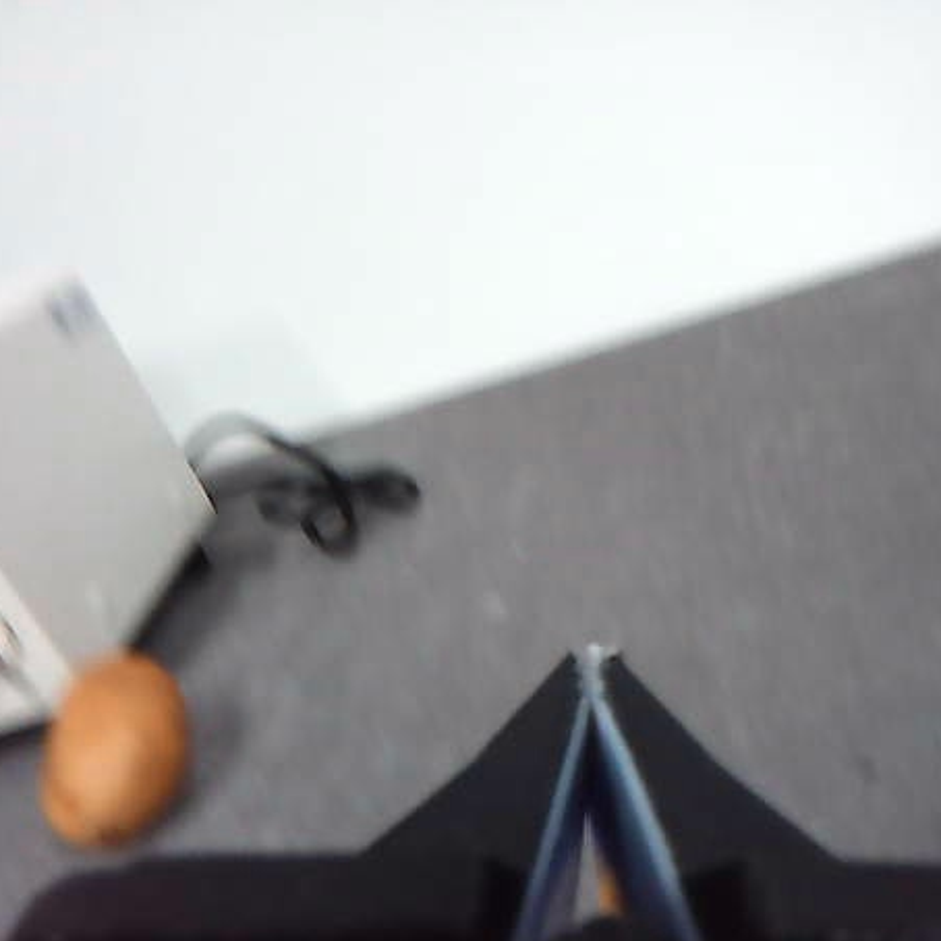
Prompt: Okay, and how long is the potato? Answer in a sentence.
Response: The true length of the potato, not its pixel size, is 8.7cm.

